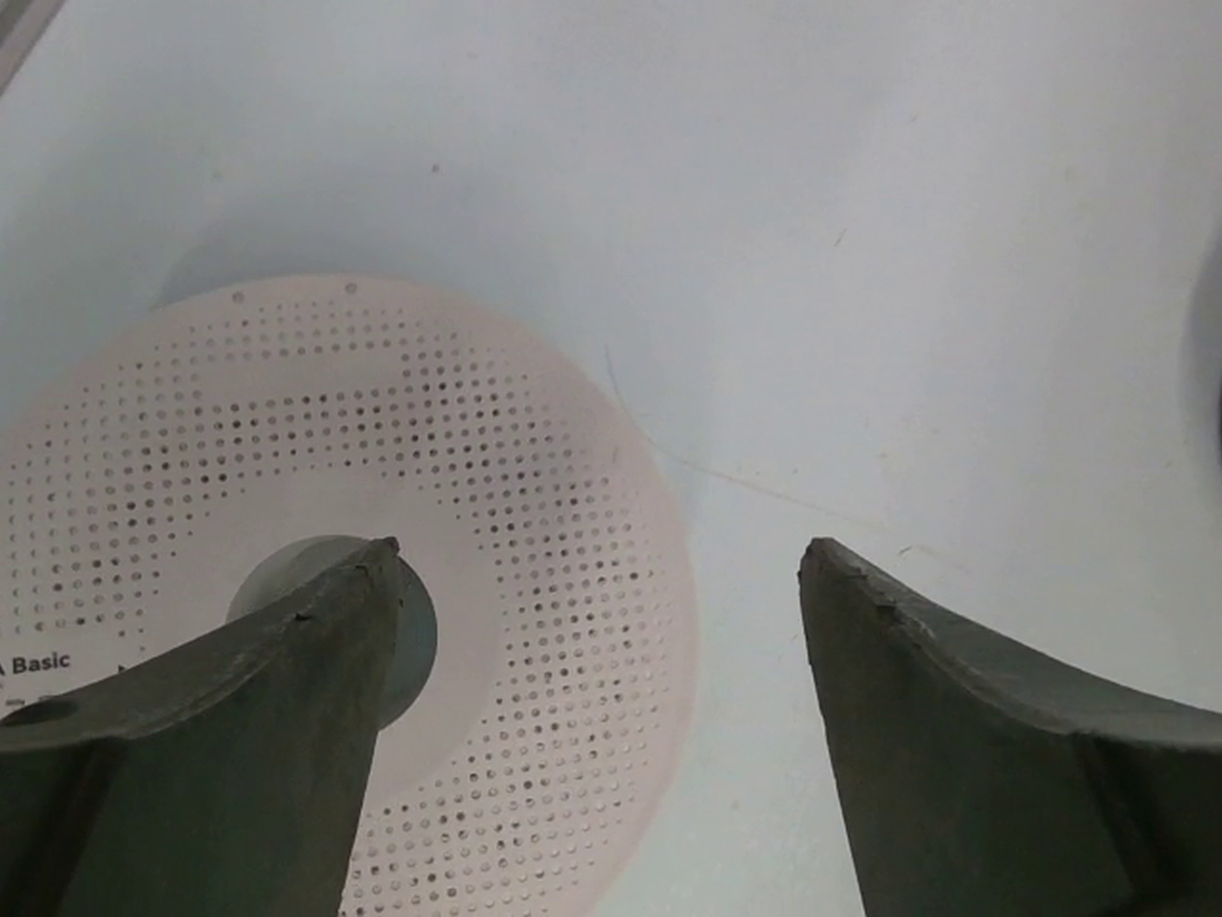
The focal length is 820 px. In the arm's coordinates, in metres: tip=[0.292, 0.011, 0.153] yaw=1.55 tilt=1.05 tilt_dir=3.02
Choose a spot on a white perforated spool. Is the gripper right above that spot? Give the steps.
White perforated spool: at (316, 405)
Going straight down, the gripper lands at: (557, 578)
Gap right in the picture ≈ -0.066 m
Gap up in the picture ≈ 0.046 m
Picture right, in the arm's axes = (cos(yaw), sin(yaw)) = (cos(1.55), sin(1.55)) = (0.021, 1.000)
Picture up, in the arm's axes = (-sin(yaw), cos(yaw)) = (-1.000, 0.021)
Move = gap right · picture right + gap up · picture up = -0.066 · (0.021, 1.000) + 0.046 · (-1.000, 0.021) = (-0.047, -0.065) m
Goal = tip + move = (0.292, 0.011) + (-0.047, -0.065) = (0.245, -0.054) m
Distance to move = √((-0.047)² + (-0.065)²) = 0.080 m
Lined up (within 0.02 m)? 0.080 ≥ 0.02, so no
